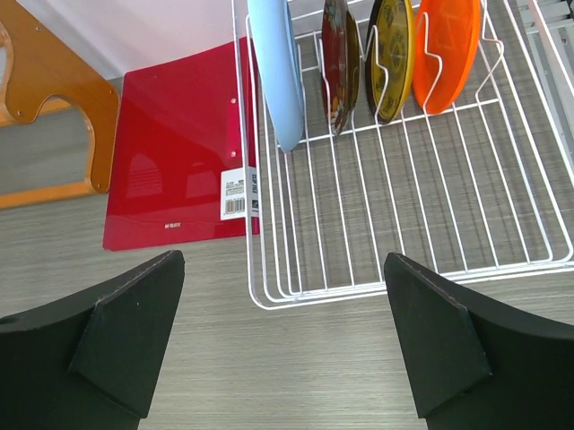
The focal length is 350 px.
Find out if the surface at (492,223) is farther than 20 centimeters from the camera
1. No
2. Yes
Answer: 2. Yes
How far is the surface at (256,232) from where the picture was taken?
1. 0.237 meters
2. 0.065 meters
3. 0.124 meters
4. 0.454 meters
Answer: 4. 0.454 meters
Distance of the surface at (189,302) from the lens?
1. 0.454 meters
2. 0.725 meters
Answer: 1. 0.454 meters
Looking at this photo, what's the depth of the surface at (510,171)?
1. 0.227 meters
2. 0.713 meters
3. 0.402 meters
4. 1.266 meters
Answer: 3. 0.402 meters
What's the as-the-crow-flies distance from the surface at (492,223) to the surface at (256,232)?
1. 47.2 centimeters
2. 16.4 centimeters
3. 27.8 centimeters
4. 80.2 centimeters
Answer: 3. 27.8 centimeters
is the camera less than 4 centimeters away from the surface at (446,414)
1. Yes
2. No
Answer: 2. No
